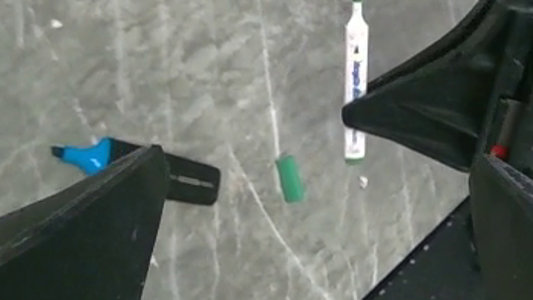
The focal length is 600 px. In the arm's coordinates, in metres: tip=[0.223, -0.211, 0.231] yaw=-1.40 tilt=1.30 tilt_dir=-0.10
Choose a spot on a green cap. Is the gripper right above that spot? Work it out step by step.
Green cap: at (293, 190)
Spot straight below the gripper: (36, 222)
Offset right in the picture ~ 0.158 m
Offset up in the picture ~ 0.035 m
Picture right, in the arm's axes = (cos(yaw), sin(yaw)) = (cos(-1.40), sin(-1.40)) = (0.170, -0.985)
Picture up, in the arm's axes = (-sin(yaw), cos(yaw)) = (0.985, 0.170)
Move = offset right * picture right + offset up * picture up = 0.158 * (0.170, -0.985) + 0.035 * (0.985, 0.170) = (0.061, -0.150) m
Target = tip + move = (0.223, -0.211) + (0.061, -0.150) = (0.284, -0.361) m
Distance to move = sqrt(0.061**2 + (-0.150)**2) = 0.162 m
Lined up (within 0.02 m)? 0.162 >= 0.02, so no
